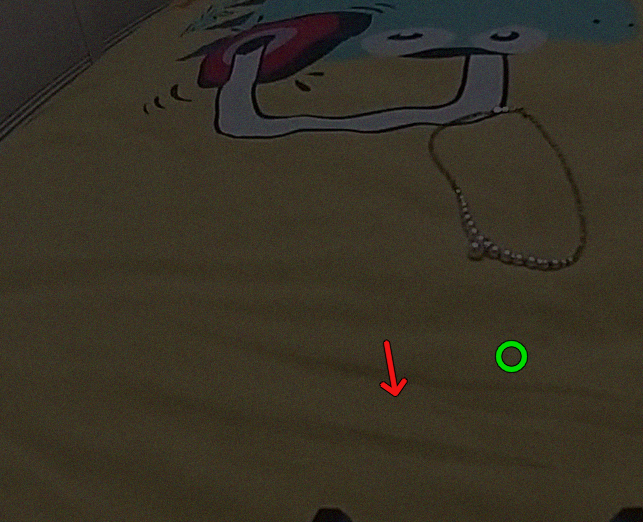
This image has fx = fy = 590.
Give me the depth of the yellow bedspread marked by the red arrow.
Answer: 0.221 m
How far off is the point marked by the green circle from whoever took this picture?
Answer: 0.220 m
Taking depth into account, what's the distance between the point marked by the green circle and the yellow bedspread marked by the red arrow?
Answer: 0.048 m
